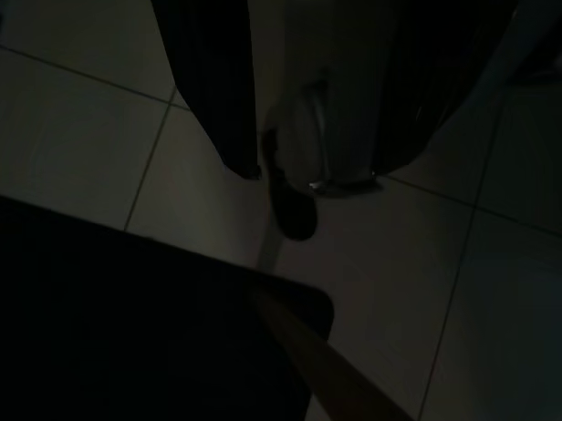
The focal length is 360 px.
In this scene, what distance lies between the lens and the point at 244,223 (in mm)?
629

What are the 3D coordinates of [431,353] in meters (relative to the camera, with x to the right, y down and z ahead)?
(0.275, 0.260, 0.650)

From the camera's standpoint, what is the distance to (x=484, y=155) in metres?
0.662

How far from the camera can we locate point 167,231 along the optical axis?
621 millimetres

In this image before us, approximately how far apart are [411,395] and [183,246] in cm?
48.7

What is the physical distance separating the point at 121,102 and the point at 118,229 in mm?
218

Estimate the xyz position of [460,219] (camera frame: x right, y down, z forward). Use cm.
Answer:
(32.8, 1.6, 65.8)

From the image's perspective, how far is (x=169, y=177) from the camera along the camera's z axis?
2.051 ft

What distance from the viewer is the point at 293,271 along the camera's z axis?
0.629 meters

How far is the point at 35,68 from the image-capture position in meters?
0.620

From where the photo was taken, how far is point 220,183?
62.9cm

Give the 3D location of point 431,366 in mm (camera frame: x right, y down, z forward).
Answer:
(275, 285, 650)

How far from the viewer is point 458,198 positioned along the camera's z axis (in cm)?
65.8

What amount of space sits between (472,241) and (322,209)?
28.6 cm

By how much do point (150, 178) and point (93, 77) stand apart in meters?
0.199

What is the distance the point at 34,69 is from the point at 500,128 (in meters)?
0.834

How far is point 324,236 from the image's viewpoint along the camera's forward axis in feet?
2.085

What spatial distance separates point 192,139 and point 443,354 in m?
0.595
